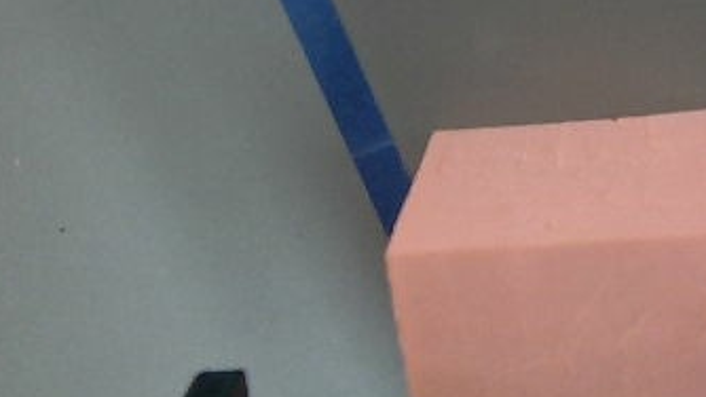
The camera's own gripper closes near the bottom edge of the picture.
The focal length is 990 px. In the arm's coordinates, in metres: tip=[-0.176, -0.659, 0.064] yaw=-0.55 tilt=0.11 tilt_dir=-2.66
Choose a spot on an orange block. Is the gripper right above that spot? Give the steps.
Orange block: at (601, 277)
Spot straight below the gripper: (546, 388)
Error right in the image ~ 0.008 m
Error up in the image ~ 0.023 m
Image right, in the arm's axes = (cos(yaw), sin(yaw)) = (cos(-0.55), sin(-0.55)) = (0.853, -0.523)
Image up, in the arm's axes = (-sin(yaw), cos(yaw)) = (0.523, 0.853)
Move = error right * image right + error up * image up = 0.008 * (0.853, -0.523) + 0.023 * (0.523, 0.853) = (0.019, 0.015) m
Goal = tip + move = (-0.176, -0.659) + (0.019, 0.015) = (-0.157, -0.644) m
Length of the move = sqrt(0.019**2 + 0.015**2) = 0.024 m
Lined up (within 0.02 m)? 0.024 >= 0.02, so no
